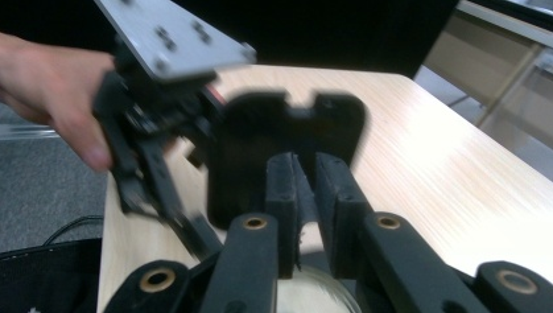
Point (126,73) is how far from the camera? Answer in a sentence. It's 15.3 cm away.
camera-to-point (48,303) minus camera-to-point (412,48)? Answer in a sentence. I'd say -69.7 cm.
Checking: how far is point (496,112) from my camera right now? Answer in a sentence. It's 112.0 cm away.
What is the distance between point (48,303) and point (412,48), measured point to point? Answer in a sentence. That's roughly 110.2 cm.
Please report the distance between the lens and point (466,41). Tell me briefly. 119.9 cm.
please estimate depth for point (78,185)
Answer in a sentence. Its depth is about 109.2 cm.
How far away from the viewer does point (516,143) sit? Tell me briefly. Roughly 107.8 cm.
